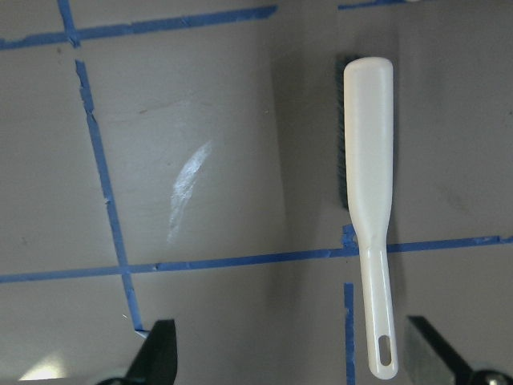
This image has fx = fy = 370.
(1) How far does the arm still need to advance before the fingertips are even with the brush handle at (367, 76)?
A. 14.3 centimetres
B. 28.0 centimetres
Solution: A. 14.3 centimetres
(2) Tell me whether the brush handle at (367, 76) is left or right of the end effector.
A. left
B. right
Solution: B. right
